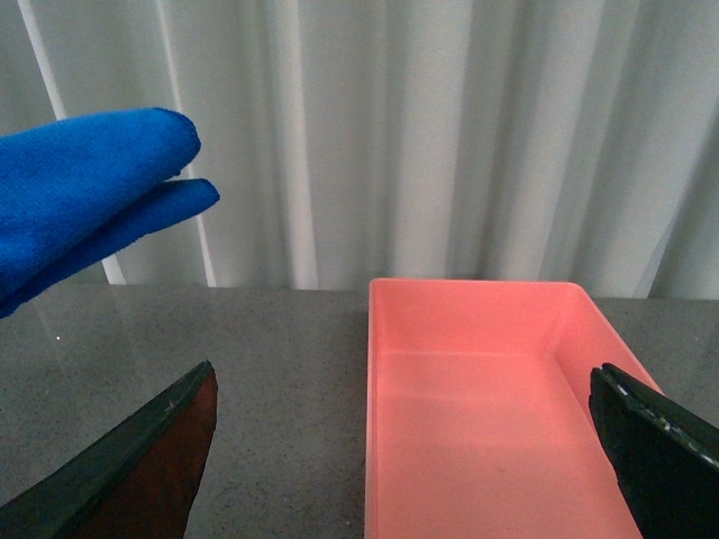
Query: What's the as-the-crow-flies distance from the empty bin at [483, 416] to the spot at [438, 136]? No need to be exact.
Result: 348 mm
Query: How far apart are the spot at [431, 128] and the spot at [300, 239] in real space, point to point? No need to be exact.
Result: 246 mm
Query: Tell me which of the empty bin at [483, 416] and the spot at [431, 128] sits nearer to the lens.
Result: The empty bin at [483, 416]
Query: How far from the spot at [145, 32] is the spot at [538, 430]? No need to be exact.
Result: 649 mm
Query: In this picture, how far from the camera is the spot at [538, 430]? No need to be exact.
Result: 458 mm
Query: Tell me the distance from the camera to the spot at [609, 148]. No need to be exact.
Result: 610 mm
Query: How far away does the spot at [145, 32] sit from the point where this was shot? No need to be exact.
Result: 547 mm
Query: From the camera's point of view, which is nearer: the spot at [300, 239] or the spot at [438, 136]?
Result: The spot at [438, 136]
